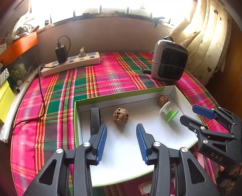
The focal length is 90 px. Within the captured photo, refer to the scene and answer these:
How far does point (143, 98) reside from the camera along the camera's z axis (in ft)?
0.695

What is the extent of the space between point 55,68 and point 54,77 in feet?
0.133

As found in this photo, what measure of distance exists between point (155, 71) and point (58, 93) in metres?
0.289

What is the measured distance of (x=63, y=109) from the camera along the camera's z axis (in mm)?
187

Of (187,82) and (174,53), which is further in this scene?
(187,82)

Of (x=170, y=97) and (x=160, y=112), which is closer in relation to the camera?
(x=160, y=112)

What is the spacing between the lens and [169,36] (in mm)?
234

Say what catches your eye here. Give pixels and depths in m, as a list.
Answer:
- brown walnut [120,115]: 0.156 m
- grey fan heater [169,60]: 0.229 m
- power strip [71,64]: 0.300 m
- green-and-white spool [168,111]: 0.173 m
- shallow white box [179,96]: 0.205 m

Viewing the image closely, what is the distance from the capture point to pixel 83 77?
0.896 ft

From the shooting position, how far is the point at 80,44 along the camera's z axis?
40.5 cm

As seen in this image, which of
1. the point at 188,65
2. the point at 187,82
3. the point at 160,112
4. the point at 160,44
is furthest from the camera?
the point at 188,65

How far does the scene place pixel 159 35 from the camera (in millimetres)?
438

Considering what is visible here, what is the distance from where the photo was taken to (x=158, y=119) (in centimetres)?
18.5

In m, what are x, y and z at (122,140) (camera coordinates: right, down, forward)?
(0.003, 0.074, 0.151)

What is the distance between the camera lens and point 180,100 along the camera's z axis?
20.2cm

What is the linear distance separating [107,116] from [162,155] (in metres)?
0.137

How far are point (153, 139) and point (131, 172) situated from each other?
0.269ft

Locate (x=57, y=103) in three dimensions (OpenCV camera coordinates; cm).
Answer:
(-15.8, 1.2, 19.7)
